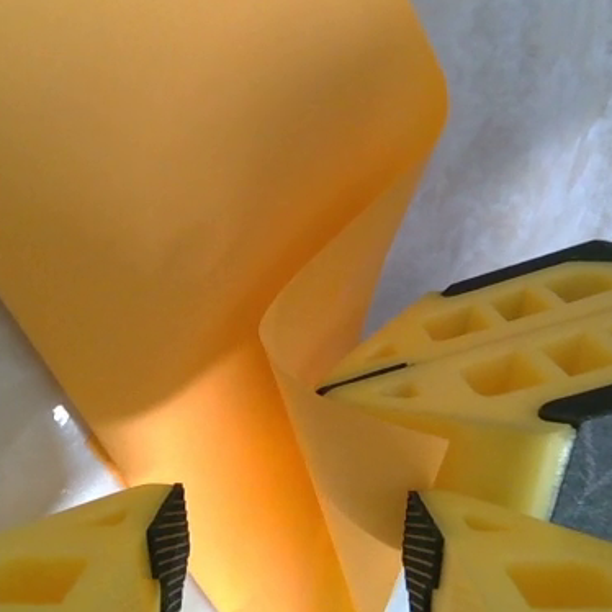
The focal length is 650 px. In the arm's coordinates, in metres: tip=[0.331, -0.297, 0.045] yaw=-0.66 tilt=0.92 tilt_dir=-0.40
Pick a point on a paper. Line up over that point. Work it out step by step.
Paper: at (148, 90)
Where the gripper would land: (165, 455)
Error right in the picture ~ -0.001 m
Error up in the picture ~ 0.060 m
Picture right, in the arm's axes = (cos(yaw), sin(yaw)) = (cos(-0.66), sin(-0.66)) = (0.790, -0.613)
Picture up, in the arm's axes = (-sin(yaw), cos(yaw)) = (0.613, 0.790)
Move = error right * picture right + error up * picture up = -0.001 * (0.790, -0.613) + 0.060 * (0.613, 0.790) = (0.036, 0.048) m
Target = tip + move = (0.331, -0.297) + (0.036, 0.048) = (0.367, -0.249) m
Distance to move = sqrt(0.036**2 + 0.048**2) = 0.060 m
Lined up before the move (within 0.02 m)? 0.060 >= 0.02, so no
